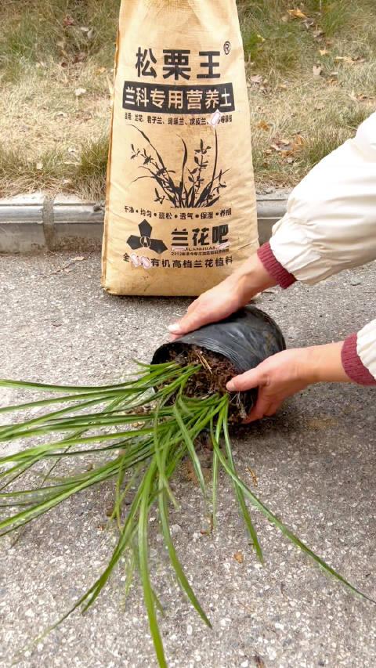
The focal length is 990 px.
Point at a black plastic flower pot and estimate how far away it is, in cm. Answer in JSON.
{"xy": [226, 353], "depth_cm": 114.4}
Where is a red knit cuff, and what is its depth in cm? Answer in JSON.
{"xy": [275, 267], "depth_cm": 121.1}
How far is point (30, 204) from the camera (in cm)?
161.1
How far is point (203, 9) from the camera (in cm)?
129.1
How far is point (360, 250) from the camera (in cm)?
112.5
